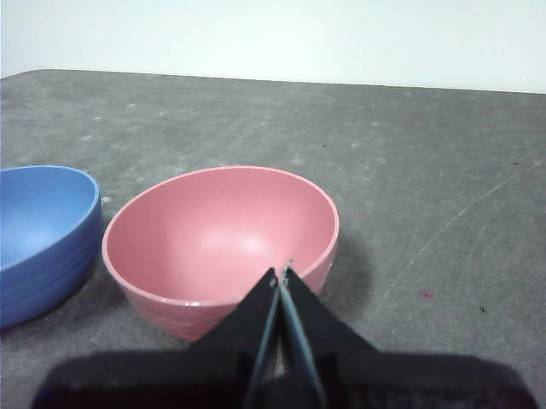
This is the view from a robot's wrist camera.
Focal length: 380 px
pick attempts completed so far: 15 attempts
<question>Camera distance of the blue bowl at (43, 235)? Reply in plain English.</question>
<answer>From the lens, the blue bowl at (43, 235) is about 0.334 metres away.</answer>
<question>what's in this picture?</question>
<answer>a pink bowl and part of a blue bowl sit on a dark grey surface, with dark gripper fingers at the bottom of the view.</answer>
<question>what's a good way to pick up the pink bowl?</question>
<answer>pinch it gently by the rim</answer>
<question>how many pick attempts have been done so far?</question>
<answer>15 attempts have been done so far.</answer>
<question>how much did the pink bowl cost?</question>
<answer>i can't tell its price from a photo.</answer>
